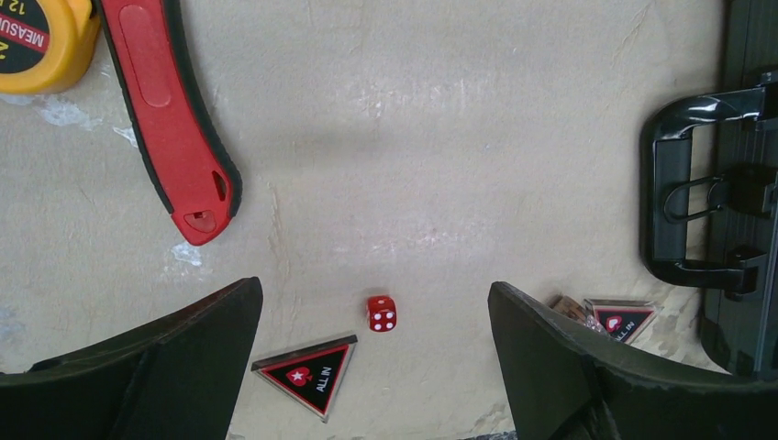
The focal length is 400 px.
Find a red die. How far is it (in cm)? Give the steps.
Pixel: (382, 311)
Endpoints: (380, 296), (384, 331)
Apparent size = √((384 - 380)² + (331 - 296)²) = 35 px
Physical size ≈ 2.2 cm
Distance = focal length · physical size / apparent size = 400 · 2.2 / 35 = 25.1 cm
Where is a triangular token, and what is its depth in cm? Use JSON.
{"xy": [304, 371], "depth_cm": 26.4}
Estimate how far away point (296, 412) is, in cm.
28.2
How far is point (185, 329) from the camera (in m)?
0.094
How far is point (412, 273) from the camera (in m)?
0.267
